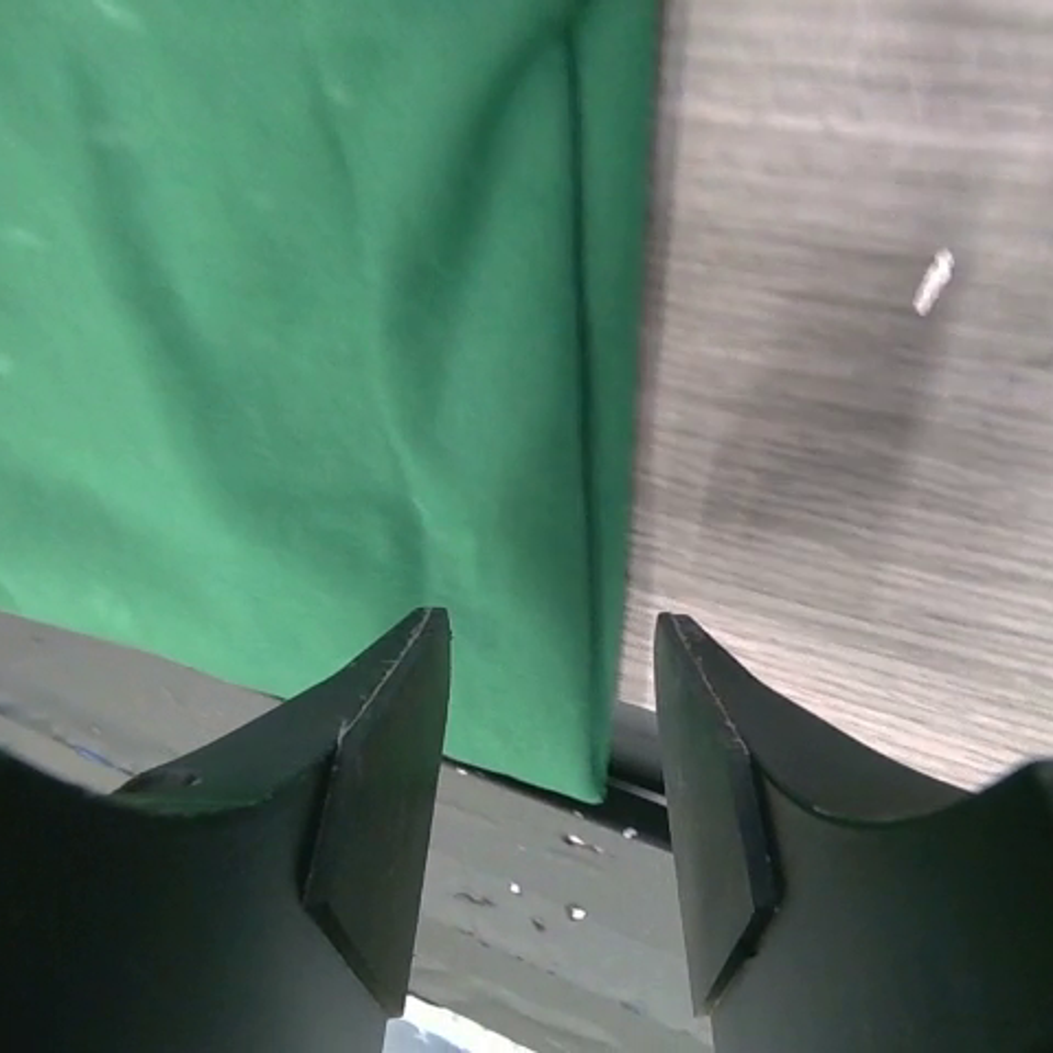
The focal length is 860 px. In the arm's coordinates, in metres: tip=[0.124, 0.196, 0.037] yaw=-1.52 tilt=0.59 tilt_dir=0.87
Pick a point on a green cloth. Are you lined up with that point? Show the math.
Green cloth: at (251, 295)
Where the gripper would land: (588, 584)
Offset right in the picture ≈ -0.066 m
Offset up in the picture ≈ 0.049 m
Picture right, in the arm's axes = (cos(yaw), sin(yaw)) = (cos(-1.52), sin(-1.52)) = (0.051, -0.999)
Picture up, in the arm's axes = (-sin(yaw), cos(yaw)) = (0.999, 0.051)
Move = offset right × picture right + offset up × picture up = -0.066 × (0.051, -0.999) + 0.049 × (0.999, 0.051) = (0.046, 0.068) m
Goal = tip + move = (0.124, 0.196) + (0.046, 0.068) = (0.170, 0.264) m
Length of the move = √(0.046² + 0.068²) = 0.082 m
Lined up (within 0.02 m)? 0.082 ≥ 0.02, so no
